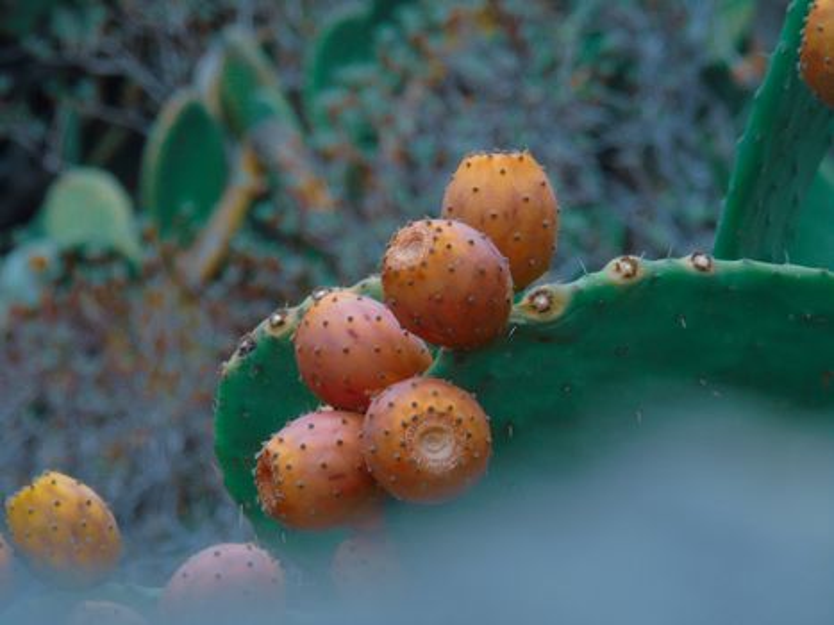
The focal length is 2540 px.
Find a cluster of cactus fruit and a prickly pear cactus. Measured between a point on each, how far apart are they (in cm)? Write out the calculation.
Cluster of cactus fruit: pixel (395, 356), depth ≈ 115.3 cm
Prickly pear cactus: pixel (183, 168), depth ≈ 429.0 cm
Offset across the image ≈ 46.6 cm
Depth offset = 429.0 - 115.3 = 313.7 cm
Distance = sqrt(offset across the image^2 + depth offset^2) = sqrt(46.6^2 + 313.7^2) = 317.1 cm
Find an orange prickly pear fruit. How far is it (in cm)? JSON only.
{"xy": [508, 208], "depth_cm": 114.9}
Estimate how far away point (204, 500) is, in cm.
388.7
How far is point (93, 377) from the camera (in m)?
4.084
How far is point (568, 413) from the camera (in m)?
1.149
